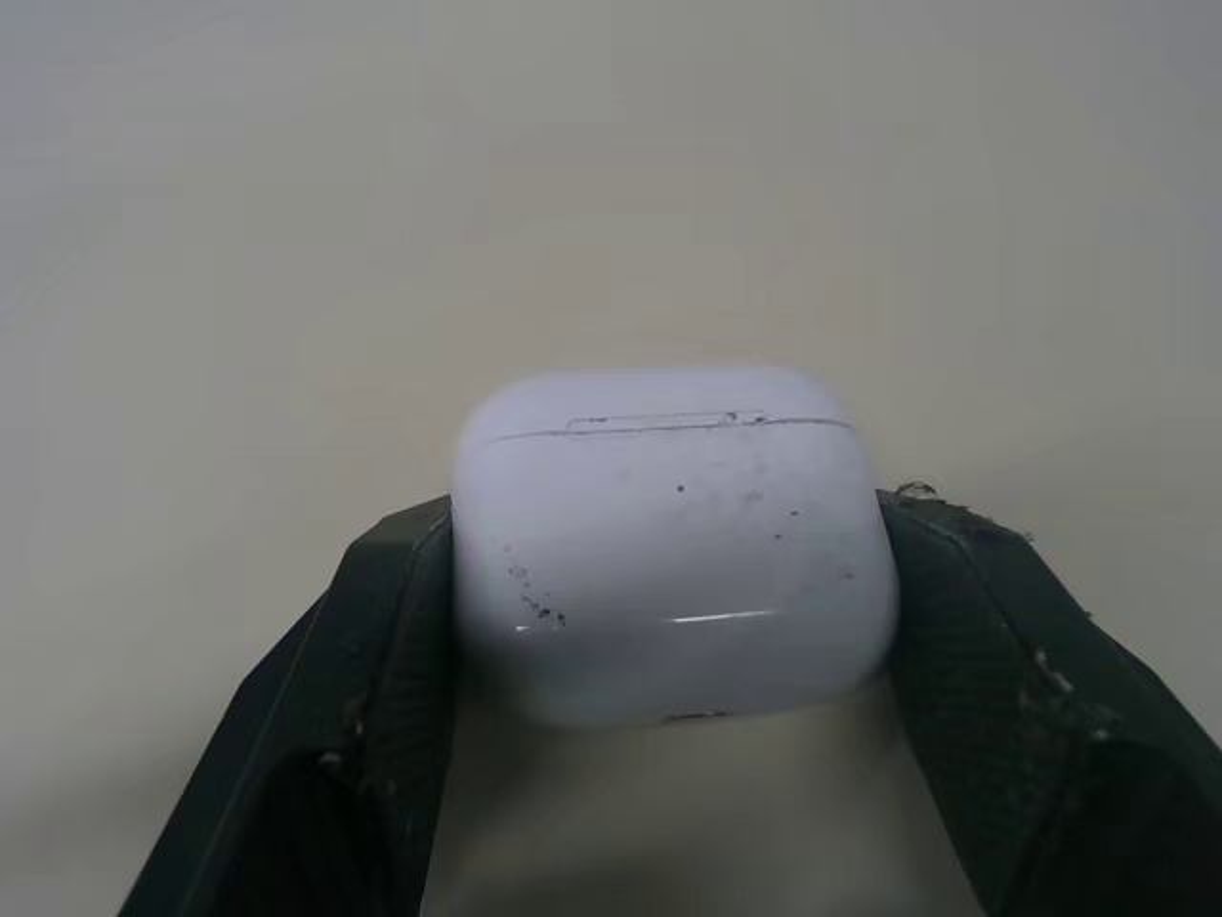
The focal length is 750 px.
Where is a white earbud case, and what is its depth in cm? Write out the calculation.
Position in the image: (673, 545)
Opposite edges: (455, 556), (886, 537)
Apparent span = √((886 − 455)² + (556 − 537)²) = 431 px
Physical span ≈ 4.7 cm
Depth = focal length × physical span / apparent span = 750 × 4.7 / 431 = 8.2 cm
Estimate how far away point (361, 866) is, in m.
0.064
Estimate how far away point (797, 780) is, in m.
0.090
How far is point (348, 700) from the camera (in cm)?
6.1
